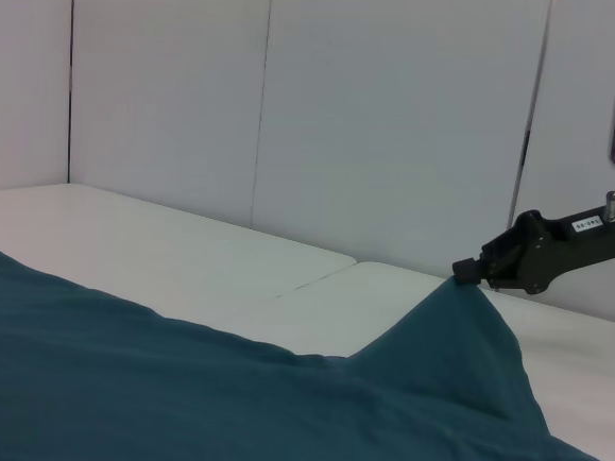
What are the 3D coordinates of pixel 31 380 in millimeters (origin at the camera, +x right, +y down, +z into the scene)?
(-199, 108, 467)

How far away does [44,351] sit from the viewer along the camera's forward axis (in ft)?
1.685

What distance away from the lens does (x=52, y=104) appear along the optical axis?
1.113 meters

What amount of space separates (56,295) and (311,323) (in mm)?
248

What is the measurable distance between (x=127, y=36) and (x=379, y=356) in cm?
77.1

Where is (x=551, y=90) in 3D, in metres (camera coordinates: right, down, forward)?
(0.286, -0.164, 0.771)

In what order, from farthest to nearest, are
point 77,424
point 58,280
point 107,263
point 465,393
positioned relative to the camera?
point 107,263 > point 58,280 > point 465,393 > point 77,424

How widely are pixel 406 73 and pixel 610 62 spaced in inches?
9.44

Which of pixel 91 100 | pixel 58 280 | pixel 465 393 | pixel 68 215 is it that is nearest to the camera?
pixel 465 393

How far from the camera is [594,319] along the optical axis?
0.763 meters

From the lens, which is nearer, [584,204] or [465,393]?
[465,393]

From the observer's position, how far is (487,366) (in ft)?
1.671

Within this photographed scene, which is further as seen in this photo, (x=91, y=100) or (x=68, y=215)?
(x=91, y=100)

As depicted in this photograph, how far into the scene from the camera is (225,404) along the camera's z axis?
46.0 centimetres

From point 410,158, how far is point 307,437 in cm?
51.4

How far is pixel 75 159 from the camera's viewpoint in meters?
1.164

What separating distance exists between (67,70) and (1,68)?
0.131 meters

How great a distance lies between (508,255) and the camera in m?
0.567

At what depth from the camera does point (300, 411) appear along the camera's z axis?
1.496 ft

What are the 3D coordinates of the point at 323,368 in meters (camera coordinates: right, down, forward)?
(0.013, 0.110, 0.519)

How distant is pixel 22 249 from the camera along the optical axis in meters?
0.769

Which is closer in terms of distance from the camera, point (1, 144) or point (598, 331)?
point (598, 331)

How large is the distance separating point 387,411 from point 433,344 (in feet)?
0.292
